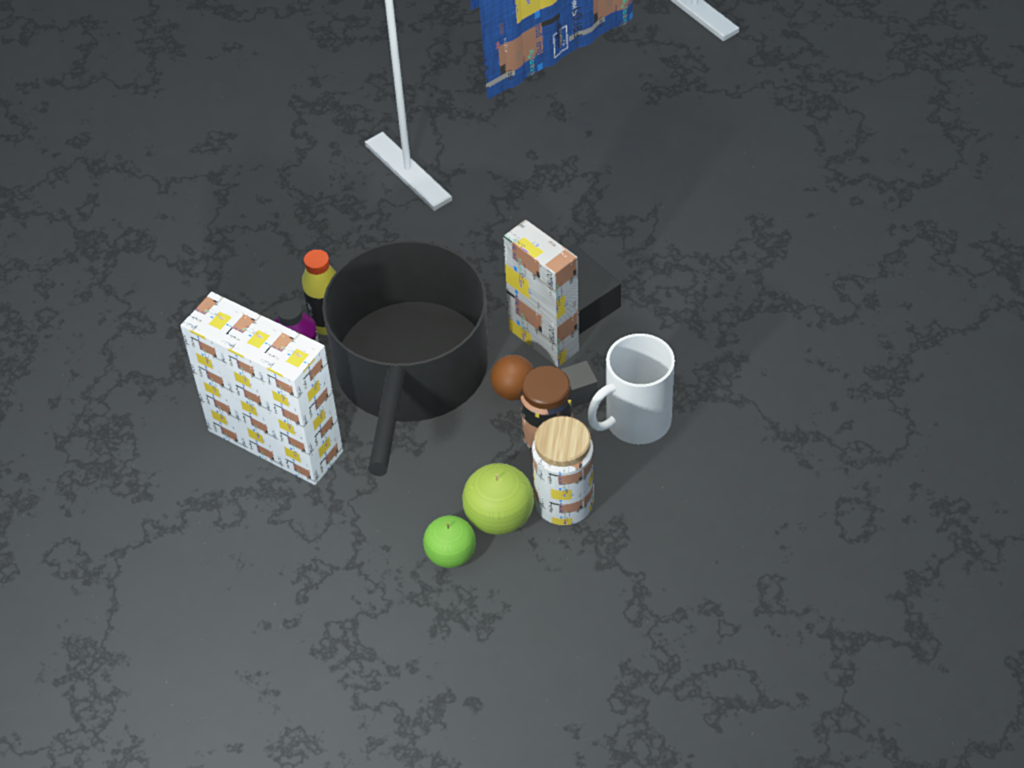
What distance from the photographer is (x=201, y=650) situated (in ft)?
7.26

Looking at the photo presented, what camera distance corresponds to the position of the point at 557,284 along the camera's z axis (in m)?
2.32

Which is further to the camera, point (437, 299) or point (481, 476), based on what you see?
point (437, 299)

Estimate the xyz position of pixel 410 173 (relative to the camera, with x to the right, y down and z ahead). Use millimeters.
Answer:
(-138, -286, 2646)

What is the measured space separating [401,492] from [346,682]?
0.861ft

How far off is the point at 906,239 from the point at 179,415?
3.177 ft

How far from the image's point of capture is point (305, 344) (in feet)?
7.27

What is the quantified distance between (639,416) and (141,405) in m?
0.62

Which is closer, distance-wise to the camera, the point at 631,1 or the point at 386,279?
the point at 386,279

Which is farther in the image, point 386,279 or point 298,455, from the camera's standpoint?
point 386,279

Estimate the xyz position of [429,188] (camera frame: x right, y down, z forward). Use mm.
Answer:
(-111, -264, 2627)

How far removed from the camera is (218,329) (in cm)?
223.5

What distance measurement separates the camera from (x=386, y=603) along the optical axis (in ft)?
7.35

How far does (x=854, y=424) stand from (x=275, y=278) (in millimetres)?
773

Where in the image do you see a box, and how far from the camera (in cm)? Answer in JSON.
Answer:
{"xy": [263, 387], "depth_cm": 223.8}

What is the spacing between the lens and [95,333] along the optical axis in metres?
2.51

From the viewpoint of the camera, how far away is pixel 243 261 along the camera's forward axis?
257.4cm

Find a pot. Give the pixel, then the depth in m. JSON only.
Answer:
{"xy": [402, 326], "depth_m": 2.490}

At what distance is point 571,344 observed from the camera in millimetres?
2436
